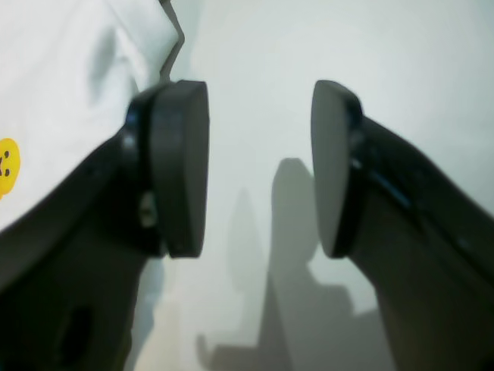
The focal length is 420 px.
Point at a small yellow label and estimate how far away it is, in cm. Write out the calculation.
Pixel: (2, 161)
Opposite edges: (0, 139), (6, 193)
Apparent size = sqrt((6 - 0)^2 + (193 - 139)^2) = 54 px
Actual size: about 3.0 cm
Distance = focal length * actual size / apparent size = 420 * 3.0 / 54 = 23.3 cm
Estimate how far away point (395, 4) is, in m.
0.182
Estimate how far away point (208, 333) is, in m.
0.192
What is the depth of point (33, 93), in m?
0.224
